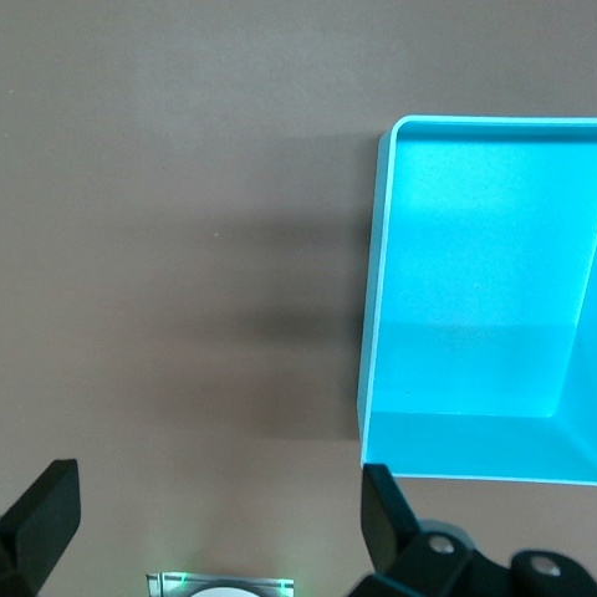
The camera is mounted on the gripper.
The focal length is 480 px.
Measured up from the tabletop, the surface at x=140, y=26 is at 0 centimeters.
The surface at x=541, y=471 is 9 centimeters above the tabletop.
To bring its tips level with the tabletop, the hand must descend 35 centimeters.
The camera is 48 centimeters above the tabletop.
